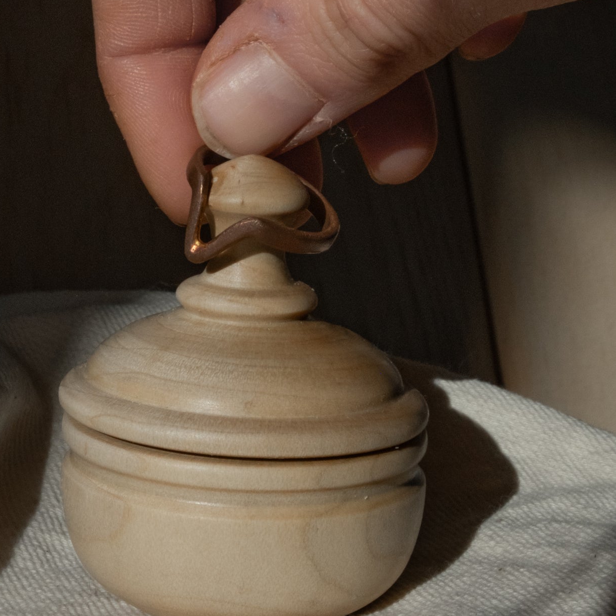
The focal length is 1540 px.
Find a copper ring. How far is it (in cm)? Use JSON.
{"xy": [252, 222], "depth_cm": 22.2}
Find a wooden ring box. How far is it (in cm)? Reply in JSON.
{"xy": [242, 443], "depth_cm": 20.3}
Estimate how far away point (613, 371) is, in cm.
33.1
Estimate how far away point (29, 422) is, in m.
0.265
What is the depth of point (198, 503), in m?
0.205
